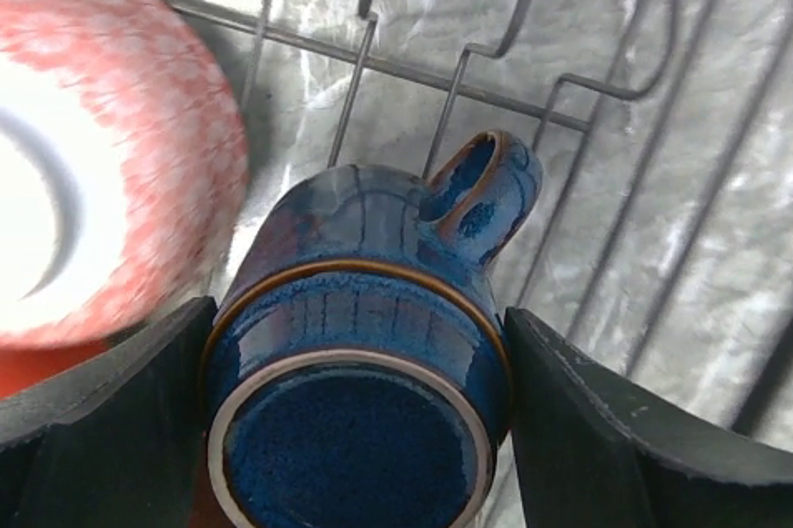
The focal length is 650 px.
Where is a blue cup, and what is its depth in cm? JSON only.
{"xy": [359, 337], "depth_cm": 10.6}
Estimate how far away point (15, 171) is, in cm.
14.2
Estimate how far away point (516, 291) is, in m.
0.249
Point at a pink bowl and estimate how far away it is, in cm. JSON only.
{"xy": [10, 155], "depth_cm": 14.1}
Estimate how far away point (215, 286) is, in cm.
24.2
